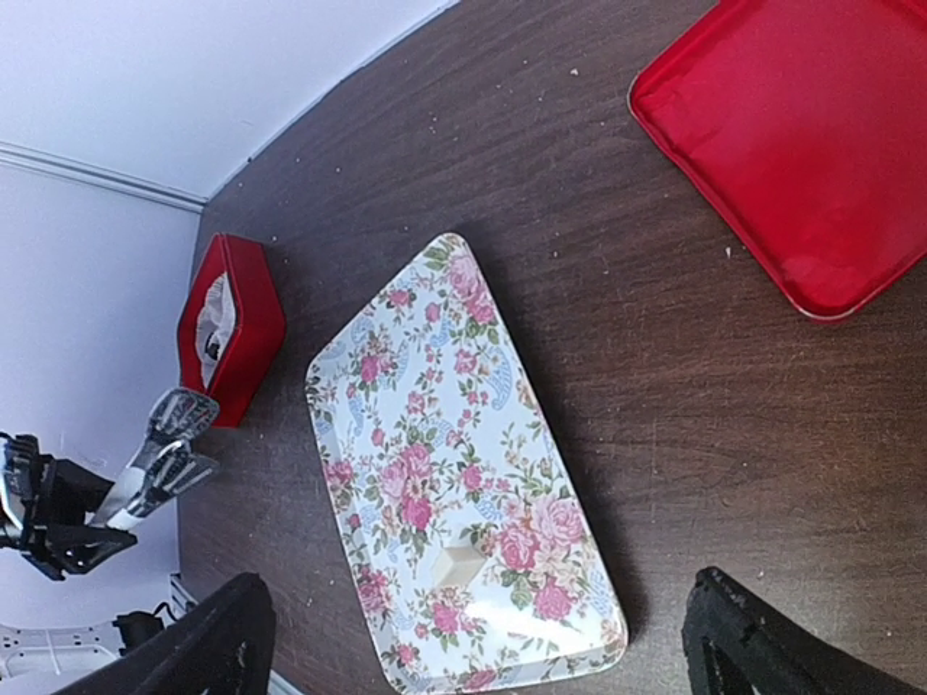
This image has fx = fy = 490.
<question>To push the red lid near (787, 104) toward the gripper, which side of it should your hand go on, right or left, as seen from the camera?</question>
<answer>right</answer>
<question>If x were measured leftward from the right edge, which of the red lid and the image centre would have the higher x, the object or the centre?</question>
<answer>the centre</answer>
